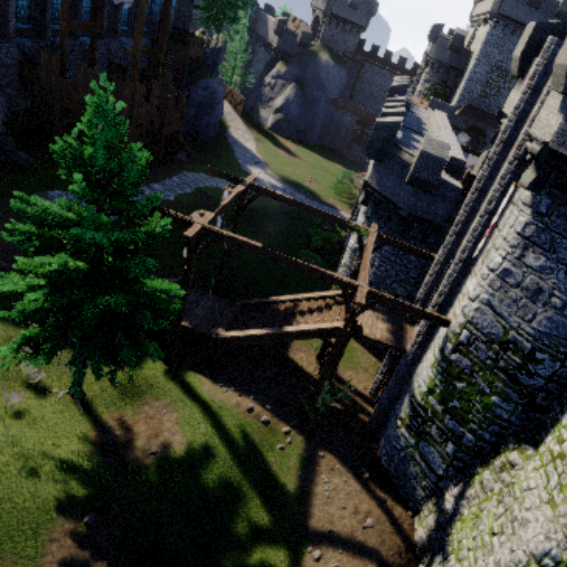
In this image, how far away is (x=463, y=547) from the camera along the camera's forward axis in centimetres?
1478

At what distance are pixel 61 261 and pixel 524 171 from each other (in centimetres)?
1419

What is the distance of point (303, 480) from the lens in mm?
18136

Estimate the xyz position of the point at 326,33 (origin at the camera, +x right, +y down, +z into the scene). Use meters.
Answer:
(5.97, -30.98, 64.32)

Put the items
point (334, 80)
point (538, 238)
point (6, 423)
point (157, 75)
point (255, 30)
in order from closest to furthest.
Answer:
point (538, 238) → point (6, 423) → point (157, 75) → point (334, 80) → point (255, 30)

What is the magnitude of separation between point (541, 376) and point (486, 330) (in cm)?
223

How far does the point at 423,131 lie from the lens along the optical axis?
38.5 metres

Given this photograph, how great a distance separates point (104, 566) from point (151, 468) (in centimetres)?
323

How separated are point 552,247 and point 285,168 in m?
41.5

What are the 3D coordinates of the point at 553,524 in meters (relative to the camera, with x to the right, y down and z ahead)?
(7.45, 6.62, 12.37)

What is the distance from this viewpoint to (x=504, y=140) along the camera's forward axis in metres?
18.1

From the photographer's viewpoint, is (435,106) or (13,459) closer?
(13,459)

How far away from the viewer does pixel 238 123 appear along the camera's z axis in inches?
2329

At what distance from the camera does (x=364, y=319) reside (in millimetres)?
21104

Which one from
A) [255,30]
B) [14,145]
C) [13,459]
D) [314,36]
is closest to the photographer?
[13,459]

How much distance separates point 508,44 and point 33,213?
5155cm

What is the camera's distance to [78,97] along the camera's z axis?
29.6 meters

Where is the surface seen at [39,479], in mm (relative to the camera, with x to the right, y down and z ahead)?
(-7275, 6013, 15810)

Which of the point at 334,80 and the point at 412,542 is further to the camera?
the point at 334,80

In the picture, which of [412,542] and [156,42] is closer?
[412,542]

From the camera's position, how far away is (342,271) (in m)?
29.7

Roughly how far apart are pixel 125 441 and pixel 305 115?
53274mm

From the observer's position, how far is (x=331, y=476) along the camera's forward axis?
18.6m
